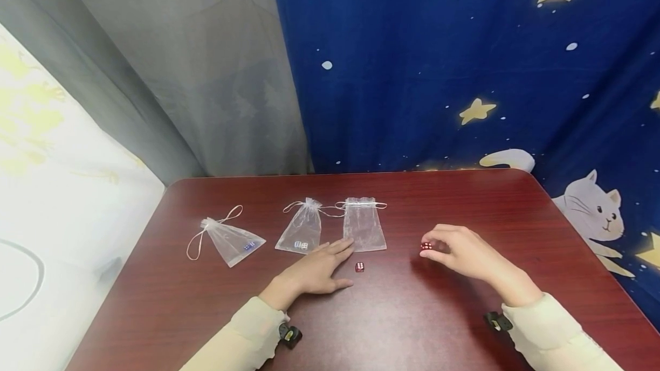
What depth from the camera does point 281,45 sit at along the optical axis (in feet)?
1.481

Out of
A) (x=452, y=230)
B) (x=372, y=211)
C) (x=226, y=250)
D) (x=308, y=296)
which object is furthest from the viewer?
(x=372, y=211)

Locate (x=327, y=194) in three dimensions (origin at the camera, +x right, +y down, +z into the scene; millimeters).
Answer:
(-5, 25, 657)

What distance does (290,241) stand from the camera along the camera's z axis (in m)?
0.555

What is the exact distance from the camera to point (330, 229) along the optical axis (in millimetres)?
579

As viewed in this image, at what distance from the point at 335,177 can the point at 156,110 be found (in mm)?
473

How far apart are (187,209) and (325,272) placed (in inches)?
15.82

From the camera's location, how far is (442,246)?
0.465 m

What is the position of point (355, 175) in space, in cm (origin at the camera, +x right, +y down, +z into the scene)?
(7.2, -3.1, 70.9)

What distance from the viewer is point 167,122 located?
642 millimetres

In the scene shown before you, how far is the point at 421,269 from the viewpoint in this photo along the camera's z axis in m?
0.523

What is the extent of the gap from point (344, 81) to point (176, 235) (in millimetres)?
517

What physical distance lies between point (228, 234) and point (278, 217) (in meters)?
0.116

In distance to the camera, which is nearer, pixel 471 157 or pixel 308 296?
pixel 308 296

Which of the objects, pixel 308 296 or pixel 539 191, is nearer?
pixel 308 296

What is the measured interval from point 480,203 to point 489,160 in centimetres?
14.7

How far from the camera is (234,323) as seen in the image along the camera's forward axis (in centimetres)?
38.2

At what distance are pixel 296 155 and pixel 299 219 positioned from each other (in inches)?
7.56

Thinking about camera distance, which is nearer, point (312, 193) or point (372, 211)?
point (372, 211)

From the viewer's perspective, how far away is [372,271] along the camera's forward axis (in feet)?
1.705

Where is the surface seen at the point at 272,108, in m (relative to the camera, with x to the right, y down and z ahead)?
(-0.124, -0.182, 0.550)

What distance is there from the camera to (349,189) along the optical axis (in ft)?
2.208

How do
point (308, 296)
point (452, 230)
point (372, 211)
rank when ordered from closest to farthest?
point (452, 230)
point (308, 296)
point (372, 211)
